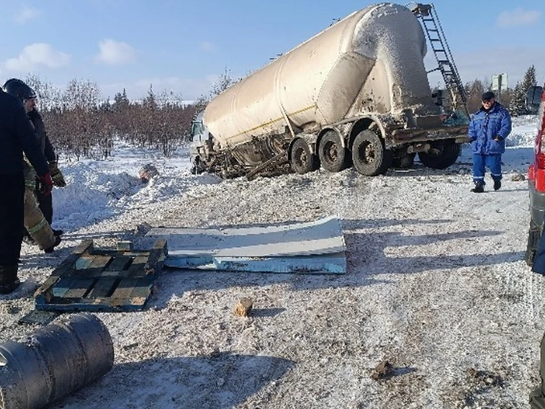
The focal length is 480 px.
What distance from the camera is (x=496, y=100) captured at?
25.6ft

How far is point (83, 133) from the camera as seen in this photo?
25.9 m

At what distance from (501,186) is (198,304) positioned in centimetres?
630

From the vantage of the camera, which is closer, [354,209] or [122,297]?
[122,297]

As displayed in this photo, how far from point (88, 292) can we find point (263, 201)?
13.7ft

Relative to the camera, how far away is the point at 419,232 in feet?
18.8

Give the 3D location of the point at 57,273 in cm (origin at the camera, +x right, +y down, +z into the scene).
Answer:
(-190, 61, 409)

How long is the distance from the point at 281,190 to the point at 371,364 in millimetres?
5700

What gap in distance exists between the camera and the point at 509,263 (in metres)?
4.57

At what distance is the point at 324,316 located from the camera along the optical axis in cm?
357

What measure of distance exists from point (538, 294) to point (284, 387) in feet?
7.84

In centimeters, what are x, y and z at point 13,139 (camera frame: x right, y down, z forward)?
(-230, -58, 410)

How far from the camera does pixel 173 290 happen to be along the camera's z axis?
4.09 m

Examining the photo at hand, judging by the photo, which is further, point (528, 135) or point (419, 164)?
point (528, 135)

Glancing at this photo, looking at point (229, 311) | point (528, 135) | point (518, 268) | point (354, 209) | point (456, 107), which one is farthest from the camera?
point (528, 135)

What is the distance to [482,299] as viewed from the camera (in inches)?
151

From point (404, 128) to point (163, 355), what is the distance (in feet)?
23.7

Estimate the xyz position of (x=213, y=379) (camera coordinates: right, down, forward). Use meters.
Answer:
(-0.34, 1.02, 2.75)

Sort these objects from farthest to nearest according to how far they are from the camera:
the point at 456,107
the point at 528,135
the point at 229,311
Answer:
the point at 528,135, the point at 456,107, the point at 229,311

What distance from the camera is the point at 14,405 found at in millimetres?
2160

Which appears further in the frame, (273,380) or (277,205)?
(277,205)

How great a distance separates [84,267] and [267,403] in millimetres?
2534

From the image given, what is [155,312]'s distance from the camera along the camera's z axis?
3.66m
